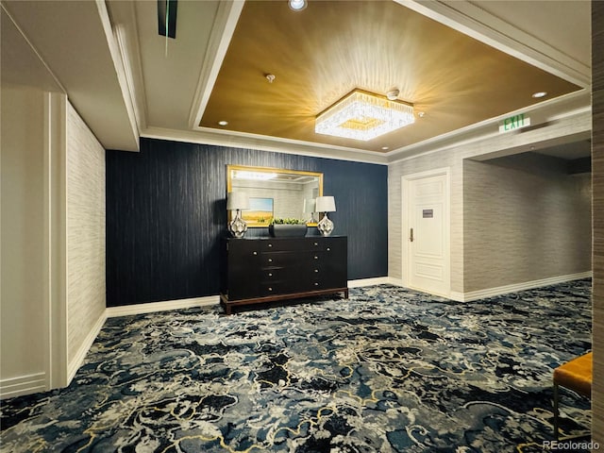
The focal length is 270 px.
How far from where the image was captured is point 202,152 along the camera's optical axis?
443cm

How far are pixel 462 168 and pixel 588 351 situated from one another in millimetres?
2912

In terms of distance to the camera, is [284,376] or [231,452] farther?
[284,376]

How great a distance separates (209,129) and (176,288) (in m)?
2.46

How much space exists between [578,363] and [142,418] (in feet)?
8.88

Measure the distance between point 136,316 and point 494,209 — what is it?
610cm

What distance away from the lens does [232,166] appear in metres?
4.57

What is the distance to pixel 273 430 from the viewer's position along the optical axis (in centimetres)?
167

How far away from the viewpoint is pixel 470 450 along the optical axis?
1.51 meters

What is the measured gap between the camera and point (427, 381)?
2186 mm

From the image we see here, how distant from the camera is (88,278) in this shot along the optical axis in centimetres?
294

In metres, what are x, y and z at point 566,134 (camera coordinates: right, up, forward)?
(3.38, 1.18, 3.51)

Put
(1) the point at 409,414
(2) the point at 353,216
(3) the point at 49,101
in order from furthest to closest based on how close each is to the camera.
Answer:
(2) the point at 353,216 > (3) the point at 49,101 > (1) the point at 409,414

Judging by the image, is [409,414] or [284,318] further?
[284,318]

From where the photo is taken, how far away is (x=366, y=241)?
5.82 metres

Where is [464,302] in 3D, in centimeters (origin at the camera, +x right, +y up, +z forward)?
(267, -124, 450)

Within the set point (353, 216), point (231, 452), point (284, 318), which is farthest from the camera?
point (353, 216)

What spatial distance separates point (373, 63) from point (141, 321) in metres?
4.06

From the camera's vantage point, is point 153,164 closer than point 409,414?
No

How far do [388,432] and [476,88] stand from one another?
322cm

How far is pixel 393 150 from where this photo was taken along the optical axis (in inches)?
212

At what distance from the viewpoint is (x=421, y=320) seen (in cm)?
364

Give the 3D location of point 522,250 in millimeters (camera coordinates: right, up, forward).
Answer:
(4251, -464, 5301)
